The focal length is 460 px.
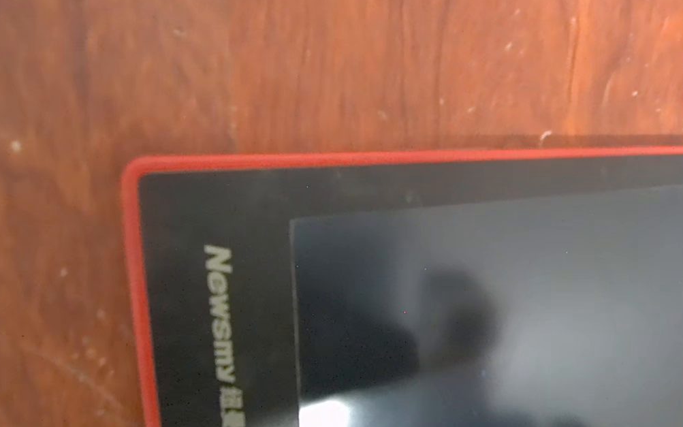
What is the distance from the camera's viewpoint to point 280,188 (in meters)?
0.090

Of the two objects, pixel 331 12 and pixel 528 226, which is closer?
pixel 331 12

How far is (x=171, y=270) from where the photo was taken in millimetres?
85

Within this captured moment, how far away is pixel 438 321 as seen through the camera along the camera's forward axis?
0.354 feet

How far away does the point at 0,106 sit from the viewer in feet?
0.253

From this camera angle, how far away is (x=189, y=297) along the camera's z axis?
8.7 centimetres

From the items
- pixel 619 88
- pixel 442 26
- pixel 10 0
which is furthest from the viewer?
pixel 619 88

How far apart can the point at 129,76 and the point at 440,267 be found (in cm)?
7.1

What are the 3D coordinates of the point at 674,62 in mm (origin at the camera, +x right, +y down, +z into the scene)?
(98, -42, 129)

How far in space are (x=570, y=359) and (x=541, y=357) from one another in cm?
1.3

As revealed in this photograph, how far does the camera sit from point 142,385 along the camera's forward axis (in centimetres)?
8.7

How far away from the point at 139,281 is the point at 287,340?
29 mm

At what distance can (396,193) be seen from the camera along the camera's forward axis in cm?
10.0

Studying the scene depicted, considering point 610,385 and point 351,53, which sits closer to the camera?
point 351,53

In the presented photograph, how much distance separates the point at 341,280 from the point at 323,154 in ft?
0.082

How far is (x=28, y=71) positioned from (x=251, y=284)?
4.7 cm

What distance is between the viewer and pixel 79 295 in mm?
84

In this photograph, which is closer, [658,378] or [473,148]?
[473,148]

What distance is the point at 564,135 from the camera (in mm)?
118

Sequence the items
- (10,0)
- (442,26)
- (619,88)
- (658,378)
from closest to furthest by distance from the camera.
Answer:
(10,0) < (442,26) < (619,88) < (658,378)

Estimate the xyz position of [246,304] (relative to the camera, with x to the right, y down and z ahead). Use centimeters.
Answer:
(-1.8, 1.7, 9.0)

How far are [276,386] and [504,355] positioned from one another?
6.2 cm

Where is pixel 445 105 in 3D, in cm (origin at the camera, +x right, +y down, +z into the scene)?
(2.4, -2.2, 10.4)
